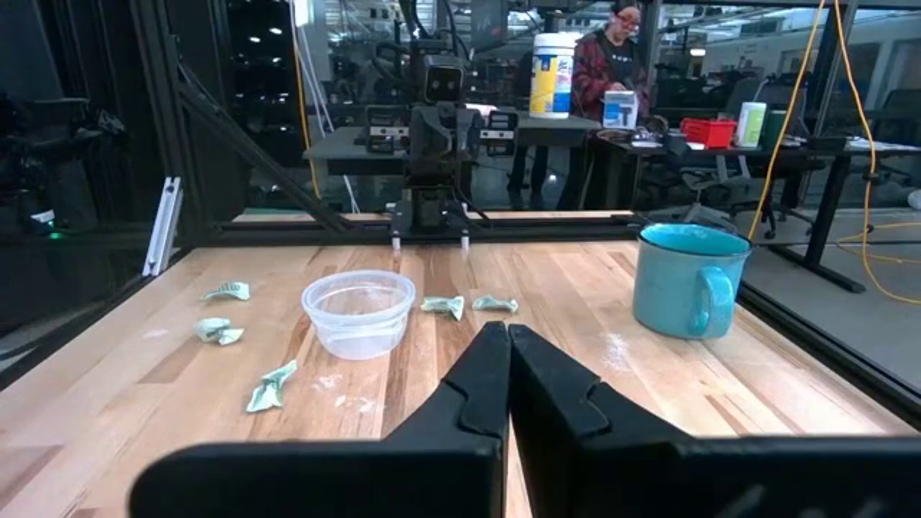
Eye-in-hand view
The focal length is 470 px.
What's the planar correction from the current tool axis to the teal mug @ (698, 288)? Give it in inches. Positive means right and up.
(8.3, -4.9)
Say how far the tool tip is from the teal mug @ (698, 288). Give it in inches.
15.7
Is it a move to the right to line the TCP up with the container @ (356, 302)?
No
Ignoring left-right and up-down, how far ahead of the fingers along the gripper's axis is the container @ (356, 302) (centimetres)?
35.8
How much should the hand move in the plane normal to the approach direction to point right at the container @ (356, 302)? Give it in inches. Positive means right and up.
(-5.1, -6.4)
